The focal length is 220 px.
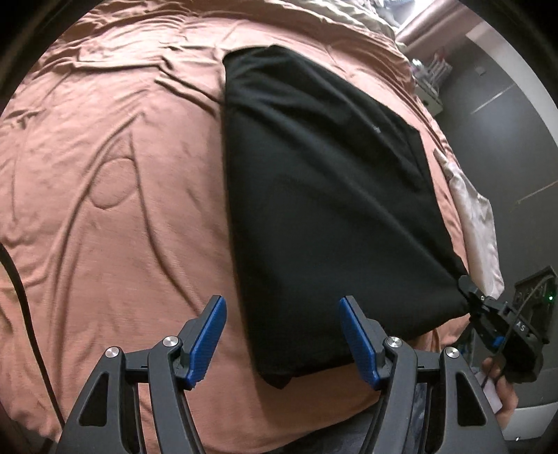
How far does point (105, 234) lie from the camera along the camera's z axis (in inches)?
5.02

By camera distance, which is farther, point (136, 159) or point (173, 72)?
point (173, 72)

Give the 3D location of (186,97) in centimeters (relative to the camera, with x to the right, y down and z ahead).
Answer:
(-11.3, -17.2, 19.5)

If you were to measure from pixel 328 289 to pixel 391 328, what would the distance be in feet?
0.191

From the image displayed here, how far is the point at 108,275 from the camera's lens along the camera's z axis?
0.398 ft

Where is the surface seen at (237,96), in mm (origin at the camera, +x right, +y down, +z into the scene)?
(-46, -156, 189)

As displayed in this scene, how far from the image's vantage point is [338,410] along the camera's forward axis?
0.155 m

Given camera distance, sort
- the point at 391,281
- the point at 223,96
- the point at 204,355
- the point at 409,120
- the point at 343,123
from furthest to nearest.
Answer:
the point at 409,120 > the point at 223,96 > the point at 343,123 > the point at 391,281 > the point at 204,355

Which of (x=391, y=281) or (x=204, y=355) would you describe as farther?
(x=391, y=281)

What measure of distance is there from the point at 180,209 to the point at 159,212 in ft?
0.059

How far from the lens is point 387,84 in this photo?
46.3 cm

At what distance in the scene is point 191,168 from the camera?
0.174 m

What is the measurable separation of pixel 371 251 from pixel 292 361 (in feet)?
0.326

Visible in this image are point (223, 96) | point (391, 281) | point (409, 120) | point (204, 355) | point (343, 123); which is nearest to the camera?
point (204, 355)

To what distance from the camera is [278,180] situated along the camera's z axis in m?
0.163

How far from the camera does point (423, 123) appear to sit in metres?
0.471

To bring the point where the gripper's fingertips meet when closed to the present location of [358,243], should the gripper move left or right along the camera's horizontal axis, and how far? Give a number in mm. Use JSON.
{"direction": "right", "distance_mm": 59}

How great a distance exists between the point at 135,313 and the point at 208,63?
0.340m

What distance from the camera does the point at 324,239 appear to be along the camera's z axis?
0.508 feet

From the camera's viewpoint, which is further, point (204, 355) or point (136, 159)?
point (136, 159)

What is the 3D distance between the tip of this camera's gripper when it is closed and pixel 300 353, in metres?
0.042

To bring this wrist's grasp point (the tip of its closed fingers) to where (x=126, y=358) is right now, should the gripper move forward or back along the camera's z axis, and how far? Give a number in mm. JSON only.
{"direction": "back", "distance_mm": 69}

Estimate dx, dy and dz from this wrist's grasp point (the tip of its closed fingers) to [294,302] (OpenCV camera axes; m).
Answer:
(0.009, 0.005, 0.008)

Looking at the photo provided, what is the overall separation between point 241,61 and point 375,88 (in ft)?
1.264

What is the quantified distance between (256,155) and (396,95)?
1.946 ft

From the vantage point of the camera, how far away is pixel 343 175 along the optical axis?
0.165 m

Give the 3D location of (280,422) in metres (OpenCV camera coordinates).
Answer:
(-0.001, 0.153, 0.135)
